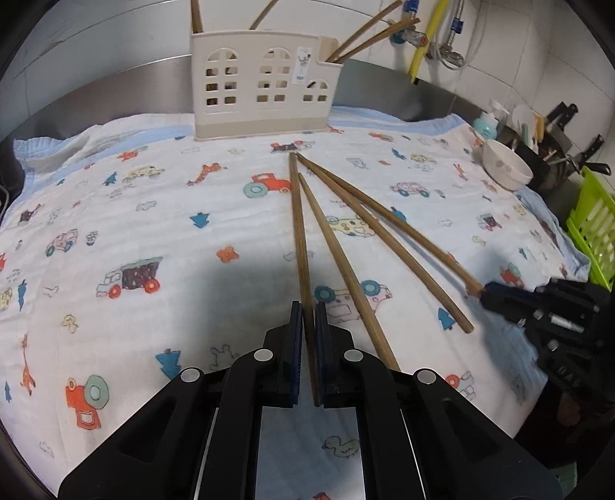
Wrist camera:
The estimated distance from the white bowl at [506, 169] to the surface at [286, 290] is 454 millimeters.
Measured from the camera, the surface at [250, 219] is 179 millimeters away.
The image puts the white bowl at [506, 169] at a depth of 313 millimeters.
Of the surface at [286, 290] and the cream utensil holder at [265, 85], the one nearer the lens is the surface at [286, 290].
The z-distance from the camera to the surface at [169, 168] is 210 millimeters.
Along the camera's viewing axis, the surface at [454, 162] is 344 millimeters out.
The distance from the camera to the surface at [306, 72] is 232 millimeters.
